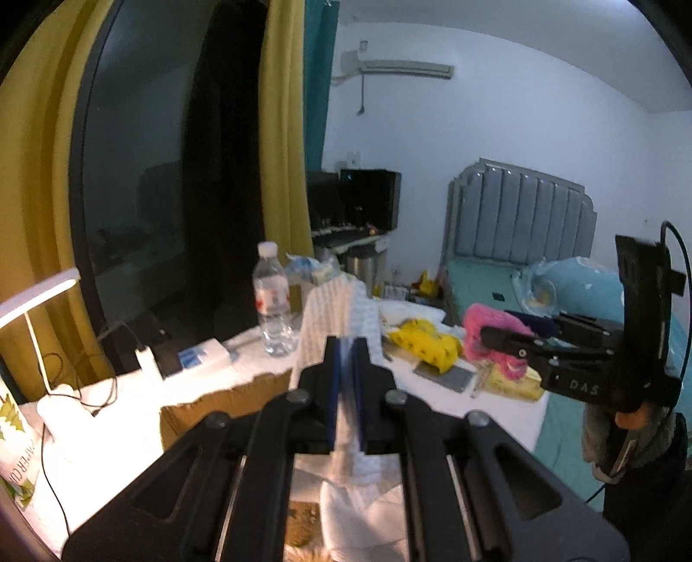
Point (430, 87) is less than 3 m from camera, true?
Yes
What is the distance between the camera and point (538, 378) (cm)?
35.2 cm
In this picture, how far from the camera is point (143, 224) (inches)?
26.7 in
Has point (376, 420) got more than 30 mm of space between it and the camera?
Yes
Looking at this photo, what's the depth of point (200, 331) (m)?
1.007 m
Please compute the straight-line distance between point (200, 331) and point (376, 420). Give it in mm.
1140 mm
